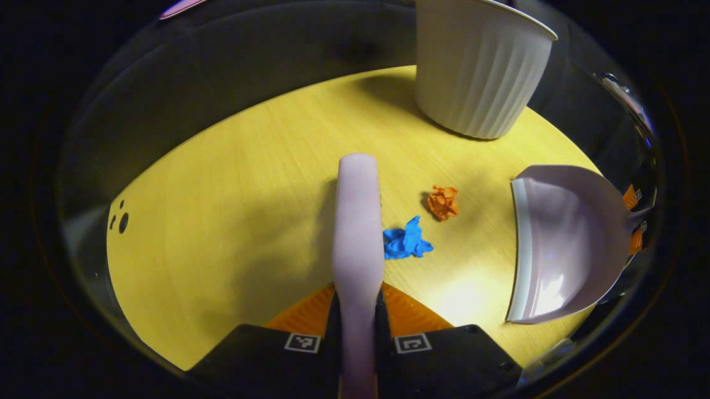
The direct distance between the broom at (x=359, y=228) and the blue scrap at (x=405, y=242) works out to 4.6 centimeters.
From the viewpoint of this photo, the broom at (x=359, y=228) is 12.3 centimeters away.
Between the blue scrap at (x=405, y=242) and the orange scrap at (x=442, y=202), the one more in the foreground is the blue scrap.
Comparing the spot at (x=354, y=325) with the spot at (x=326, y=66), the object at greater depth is the spot at (x=326, y=66).
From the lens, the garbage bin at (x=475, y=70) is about 15.1 centimeters away.
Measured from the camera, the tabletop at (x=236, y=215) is 20.2 centimeters away.
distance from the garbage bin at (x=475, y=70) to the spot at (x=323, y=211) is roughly 24.9 centimeters
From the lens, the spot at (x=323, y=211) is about 20.3 centimeters away.
